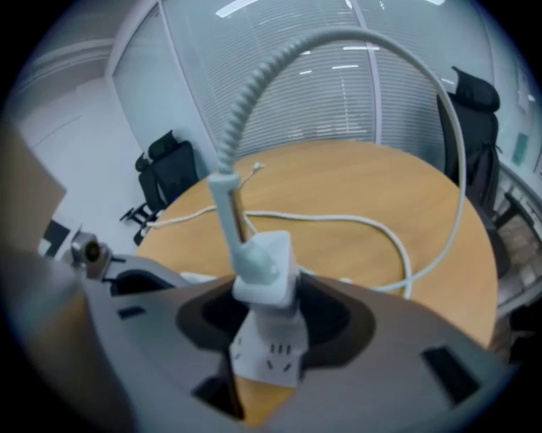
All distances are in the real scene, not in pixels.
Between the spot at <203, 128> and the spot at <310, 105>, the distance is 73.2 centimeters.
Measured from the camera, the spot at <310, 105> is 53.7 centimeters away.
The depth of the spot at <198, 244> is 22.5 centimeters.
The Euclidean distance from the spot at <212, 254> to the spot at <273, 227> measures 11.3 centimeters.
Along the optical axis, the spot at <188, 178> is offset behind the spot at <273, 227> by 71.8 centimeters.
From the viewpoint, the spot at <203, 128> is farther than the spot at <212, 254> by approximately 55.9 centimeters.
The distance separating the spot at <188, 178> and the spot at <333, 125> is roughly 110.8 centimeters.
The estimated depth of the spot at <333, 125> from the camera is 57.5 centimeters.
